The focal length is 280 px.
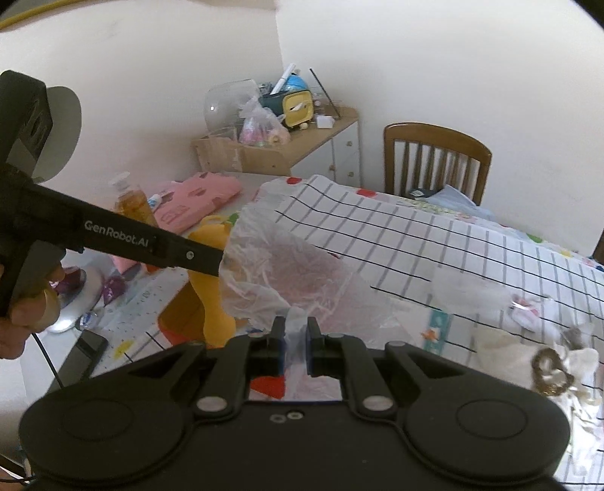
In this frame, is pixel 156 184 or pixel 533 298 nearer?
pixel 533 298

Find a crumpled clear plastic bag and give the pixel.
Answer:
(287, 280)

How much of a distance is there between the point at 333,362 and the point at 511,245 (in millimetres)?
506

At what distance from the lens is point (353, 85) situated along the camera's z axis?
101.9cm

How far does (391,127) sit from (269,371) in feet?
3.696

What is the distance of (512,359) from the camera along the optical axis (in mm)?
240

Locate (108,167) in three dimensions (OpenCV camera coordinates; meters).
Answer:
(-0.504, -0.245, 0.605)

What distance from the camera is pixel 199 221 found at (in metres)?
0.600

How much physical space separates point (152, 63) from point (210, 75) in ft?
0.793

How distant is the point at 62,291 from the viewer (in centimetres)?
40.0

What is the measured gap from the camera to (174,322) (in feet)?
1.117

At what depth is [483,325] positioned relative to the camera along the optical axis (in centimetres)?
31.1

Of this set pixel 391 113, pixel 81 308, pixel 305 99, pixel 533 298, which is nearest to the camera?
pixel 533 298

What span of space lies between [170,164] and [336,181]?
1.946 ft

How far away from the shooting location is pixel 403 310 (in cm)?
33.0

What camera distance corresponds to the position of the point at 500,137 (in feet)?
2.698

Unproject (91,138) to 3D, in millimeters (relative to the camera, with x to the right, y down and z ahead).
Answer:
(-526, -309, 532)

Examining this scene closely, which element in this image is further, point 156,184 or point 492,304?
point 156,184
